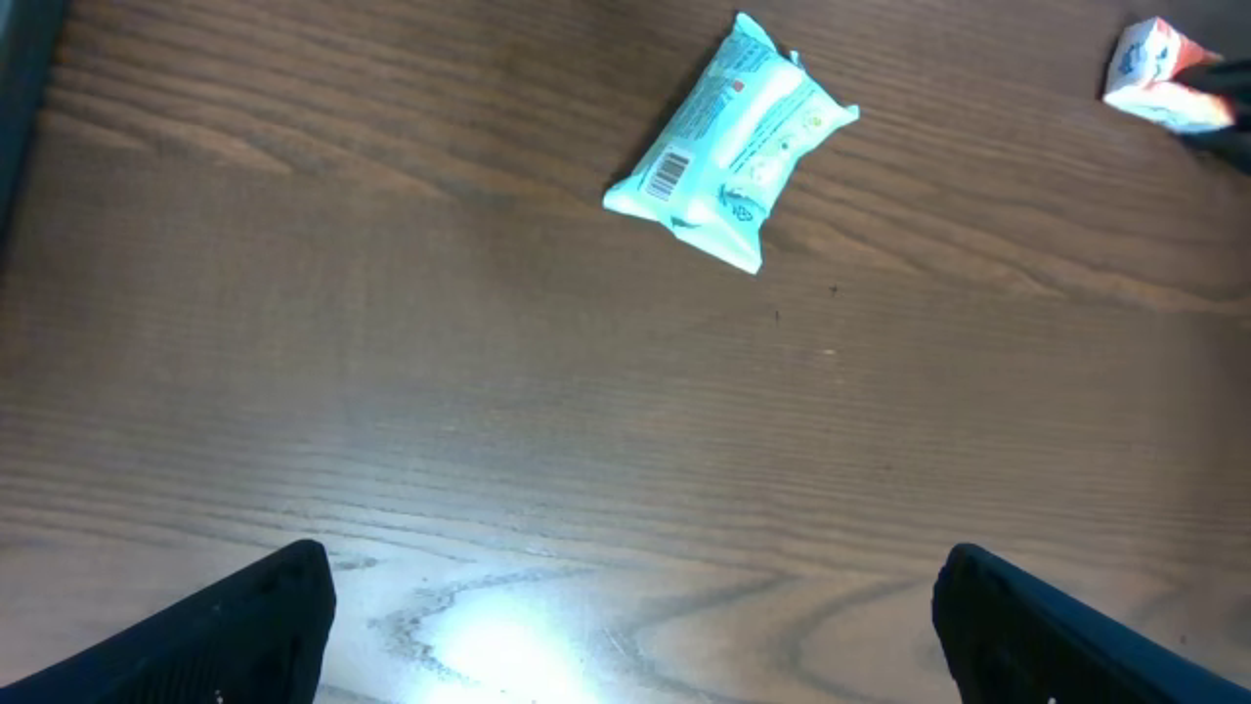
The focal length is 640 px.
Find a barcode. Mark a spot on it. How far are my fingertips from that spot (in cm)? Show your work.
Where the fingertips would meet: at (624, 578), depth: about 9.5 cm
Barcode: at (675, 163), depth: about 30.8 cm
Ahead = object depth - fingertip depth = 30.8 - 9.5 = 21.3 cm
Right of the fingertips: about 2.3 cm
Down from the fingertips: about -12.6 cm
Straight-line distance = sqrt(ahead^2 + right^2 + down^2) = sqrt(21.3^2 + 2.3^2 + (-12.6)^2) = 24.9 cm
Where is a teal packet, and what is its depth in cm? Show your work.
Pixel: (757, 116)
Opposite edges: (677, 238), (802, 68)
Size in the image = sqrt((802 - 677)^2 + (238 - 68)^2) = 211 px
Real size: about 10.6 cm
Distance from the camera = focal length * real size / size in the image = 640 * 10.6 / 211 = 32.2 cm
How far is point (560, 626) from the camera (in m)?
0.329
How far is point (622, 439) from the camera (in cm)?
33.7
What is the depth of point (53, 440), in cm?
28.2
